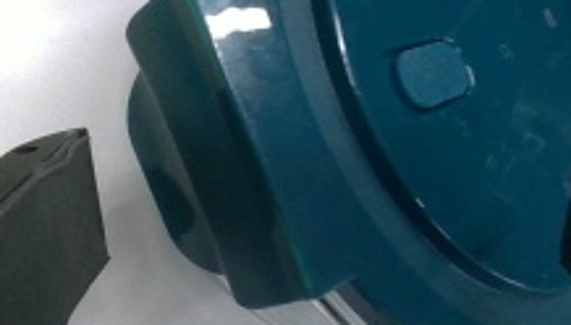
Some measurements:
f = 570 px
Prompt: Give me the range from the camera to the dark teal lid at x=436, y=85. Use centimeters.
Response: 11 cm

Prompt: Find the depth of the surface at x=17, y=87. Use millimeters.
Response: 131 mm

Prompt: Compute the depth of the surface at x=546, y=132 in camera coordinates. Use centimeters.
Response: 13 cm

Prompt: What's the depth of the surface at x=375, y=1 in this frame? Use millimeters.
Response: 104 mm

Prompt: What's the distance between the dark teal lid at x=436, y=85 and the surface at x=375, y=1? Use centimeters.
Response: 2 cm

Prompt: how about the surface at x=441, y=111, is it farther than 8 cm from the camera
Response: Yes

